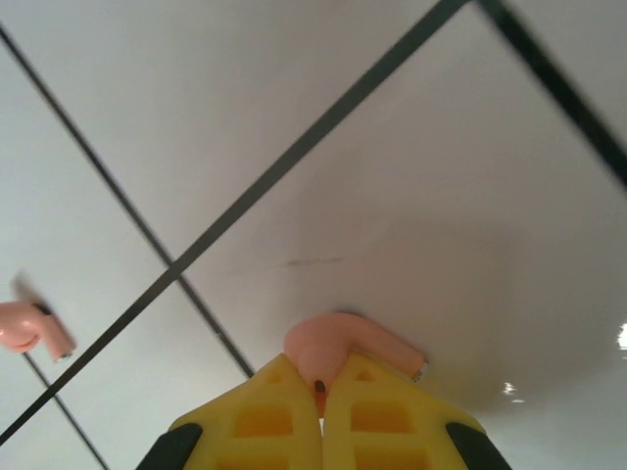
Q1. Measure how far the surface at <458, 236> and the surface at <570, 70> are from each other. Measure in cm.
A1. Best guess: 3.4 cm.

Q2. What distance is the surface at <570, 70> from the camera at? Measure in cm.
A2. 6.5 cm, roughly.

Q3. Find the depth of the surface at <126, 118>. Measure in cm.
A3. 10.6 cm.

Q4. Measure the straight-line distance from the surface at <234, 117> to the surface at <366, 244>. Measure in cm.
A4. ~4.4 cm

